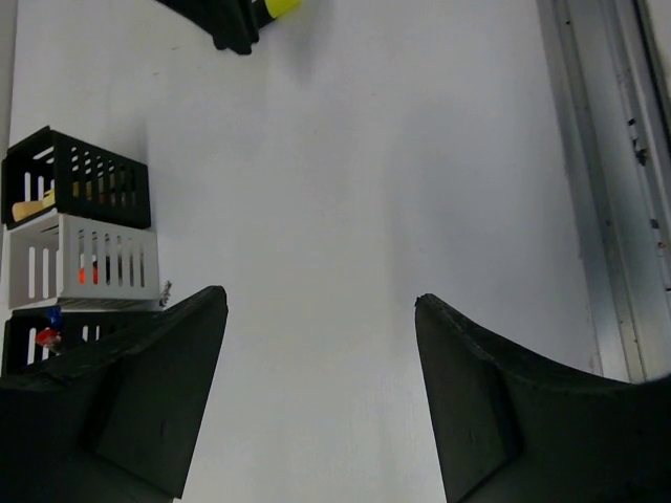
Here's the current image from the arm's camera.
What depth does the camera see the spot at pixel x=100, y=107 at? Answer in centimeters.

51.9 centimeters

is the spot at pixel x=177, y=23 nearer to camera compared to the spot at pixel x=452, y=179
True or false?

false

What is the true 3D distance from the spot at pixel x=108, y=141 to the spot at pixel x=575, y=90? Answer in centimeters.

50.0 centimeters

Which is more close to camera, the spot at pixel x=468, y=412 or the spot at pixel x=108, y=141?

the spot at pixel x=468, y=412

